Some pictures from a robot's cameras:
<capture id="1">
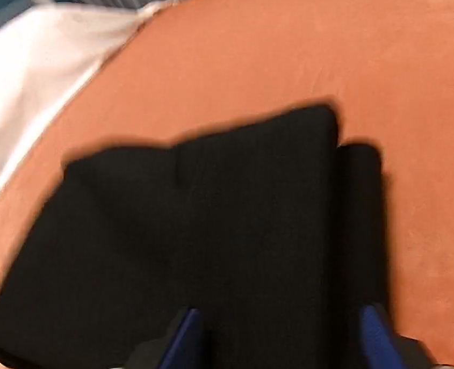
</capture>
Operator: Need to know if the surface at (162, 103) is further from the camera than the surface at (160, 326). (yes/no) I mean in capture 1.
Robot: yes
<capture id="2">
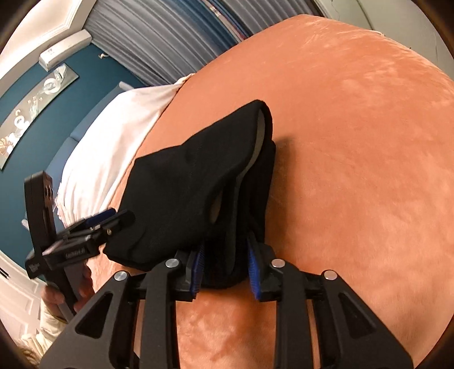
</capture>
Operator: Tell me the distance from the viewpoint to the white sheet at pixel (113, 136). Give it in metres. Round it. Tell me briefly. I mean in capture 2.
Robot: About 0.85 m.
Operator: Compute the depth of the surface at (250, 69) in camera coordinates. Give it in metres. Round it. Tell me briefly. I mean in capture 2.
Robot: About 0.46 m from the camera.
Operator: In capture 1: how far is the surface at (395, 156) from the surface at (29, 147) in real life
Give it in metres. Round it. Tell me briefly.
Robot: That's roughly 0.85 m.
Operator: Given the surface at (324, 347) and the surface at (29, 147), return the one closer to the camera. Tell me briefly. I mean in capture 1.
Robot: The surface at (324, 347), it seems.
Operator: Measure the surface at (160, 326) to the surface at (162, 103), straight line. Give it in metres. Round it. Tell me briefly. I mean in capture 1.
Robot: Around 0.39 m, point to point.
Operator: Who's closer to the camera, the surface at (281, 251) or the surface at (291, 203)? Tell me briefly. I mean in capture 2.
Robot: Looks like the surface at (281, 251).
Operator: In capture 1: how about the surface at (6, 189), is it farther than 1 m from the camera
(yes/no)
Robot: no
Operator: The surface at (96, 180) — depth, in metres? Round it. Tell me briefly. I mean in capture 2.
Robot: The camera is 0.75 m from the surface at (96, 180).
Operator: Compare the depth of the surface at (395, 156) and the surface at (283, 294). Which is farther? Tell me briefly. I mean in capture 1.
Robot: That's the surface at (395, 156).
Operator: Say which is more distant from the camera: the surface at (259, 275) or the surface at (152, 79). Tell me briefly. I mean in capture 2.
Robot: The surface at (152, 79) is more distant.
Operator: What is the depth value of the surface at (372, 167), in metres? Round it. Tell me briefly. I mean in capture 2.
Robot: The surface at (372, 167) sits about 0.11 m away.
